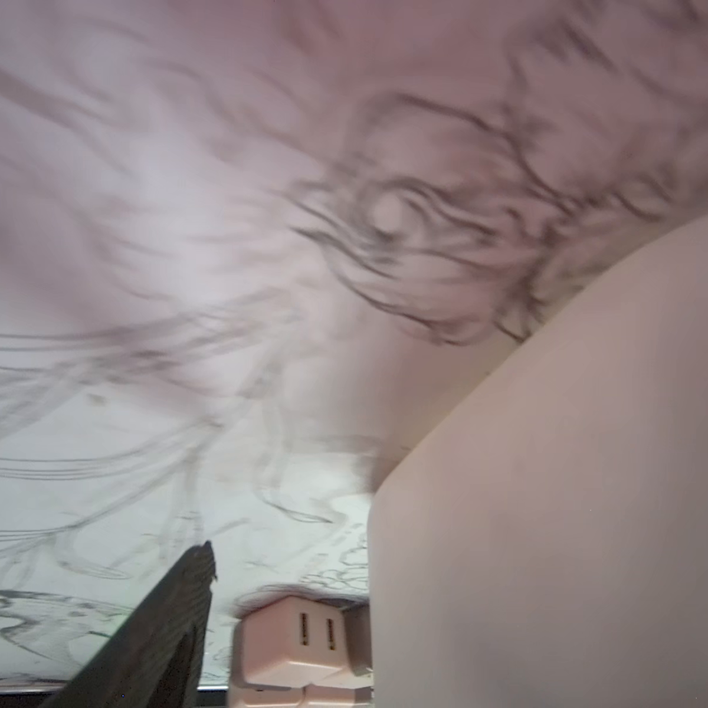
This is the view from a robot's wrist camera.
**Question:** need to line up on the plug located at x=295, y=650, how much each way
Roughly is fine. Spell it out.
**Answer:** Nineteen millimetres to the left, one hundred seven millimetres down.

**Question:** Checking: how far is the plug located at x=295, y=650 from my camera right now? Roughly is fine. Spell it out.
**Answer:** One hundred eighty millimetres.

